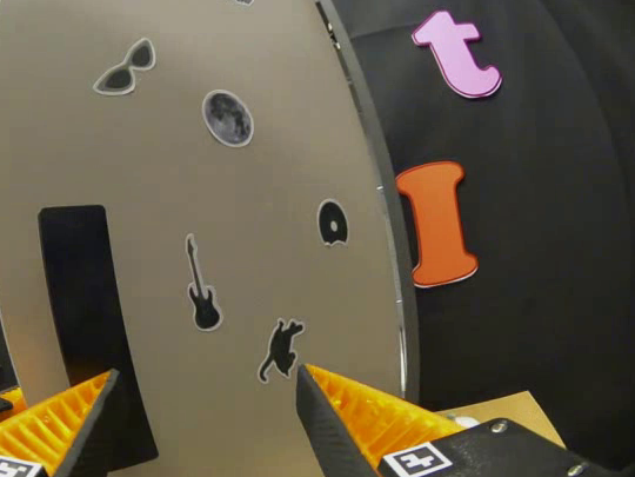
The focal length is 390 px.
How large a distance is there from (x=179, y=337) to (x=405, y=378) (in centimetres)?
28.4

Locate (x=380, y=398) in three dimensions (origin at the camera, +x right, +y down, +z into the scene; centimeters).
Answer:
(2.6, 6.4, 12.4)

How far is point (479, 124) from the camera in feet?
2.443

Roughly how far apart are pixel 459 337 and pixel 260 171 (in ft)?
2.295

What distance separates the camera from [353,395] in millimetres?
131

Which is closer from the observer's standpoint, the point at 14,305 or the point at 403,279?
the point at 14,305

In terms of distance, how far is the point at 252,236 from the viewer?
24.2 centimetres

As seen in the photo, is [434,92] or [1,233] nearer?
[1,233]

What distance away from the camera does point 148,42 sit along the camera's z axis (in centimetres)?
19.1

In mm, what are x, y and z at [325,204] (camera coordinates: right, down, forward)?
(7, -31, 309)

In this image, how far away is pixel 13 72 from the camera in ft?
0.401

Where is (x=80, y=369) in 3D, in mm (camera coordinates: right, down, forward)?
(-104, 74, 140)

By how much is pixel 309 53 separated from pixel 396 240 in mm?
232

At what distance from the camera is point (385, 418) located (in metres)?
0.113

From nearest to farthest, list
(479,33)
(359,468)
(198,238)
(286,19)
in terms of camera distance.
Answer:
1. (359,468)
2. (198,238)
3. (286,19)
4. (479,33)

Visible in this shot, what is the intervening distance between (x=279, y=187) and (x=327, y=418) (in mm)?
189

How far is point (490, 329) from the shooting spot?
0.759 meters

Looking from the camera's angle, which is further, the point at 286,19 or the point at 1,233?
the point at 286,19

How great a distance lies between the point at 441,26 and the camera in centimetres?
73.7

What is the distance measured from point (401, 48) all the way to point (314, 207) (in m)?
0.681

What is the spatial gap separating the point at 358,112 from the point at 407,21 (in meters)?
0.589

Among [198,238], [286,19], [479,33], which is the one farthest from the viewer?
[479,33]

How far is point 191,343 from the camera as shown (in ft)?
0.642
